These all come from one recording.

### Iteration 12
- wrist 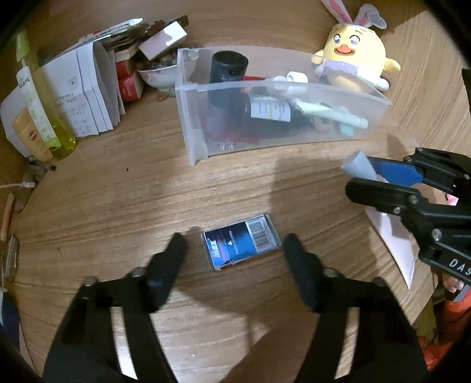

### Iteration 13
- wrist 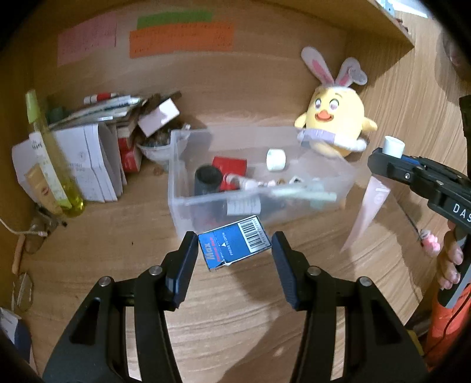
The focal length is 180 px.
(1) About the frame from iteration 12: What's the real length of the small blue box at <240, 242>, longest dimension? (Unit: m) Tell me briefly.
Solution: Approximately 0.05 m.
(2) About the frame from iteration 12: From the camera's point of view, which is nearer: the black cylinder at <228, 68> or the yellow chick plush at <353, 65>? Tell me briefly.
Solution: The black cylinder.
